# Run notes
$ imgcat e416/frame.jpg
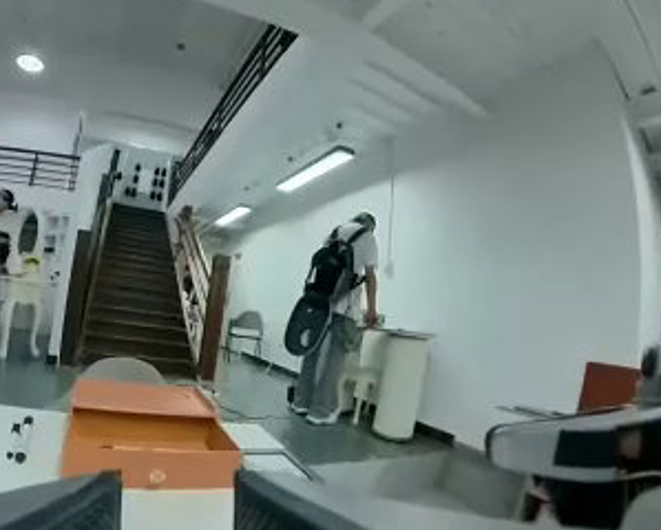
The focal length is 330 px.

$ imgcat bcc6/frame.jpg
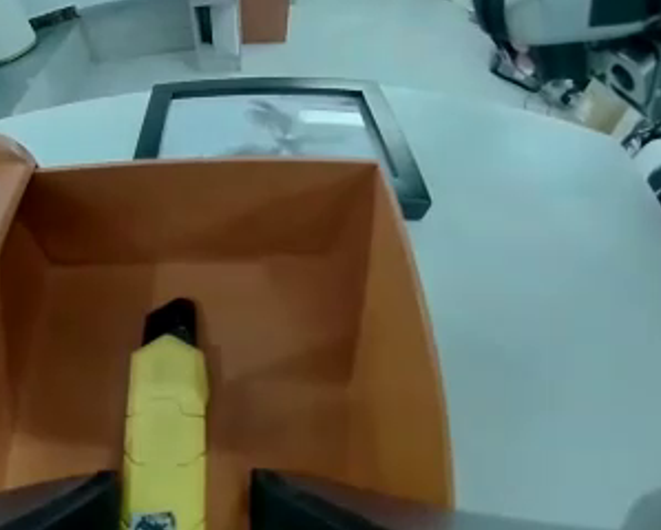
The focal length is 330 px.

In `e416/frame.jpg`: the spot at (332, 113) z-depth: 3.19 m
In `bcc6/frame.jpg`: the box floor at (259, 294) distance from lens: 0.14 m
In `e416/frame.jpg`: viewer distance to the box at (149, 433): 0.44 m
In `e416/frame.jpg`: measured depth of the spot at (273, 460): 0.51 m
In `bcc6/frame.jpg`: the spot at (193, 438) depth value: 0.09 m
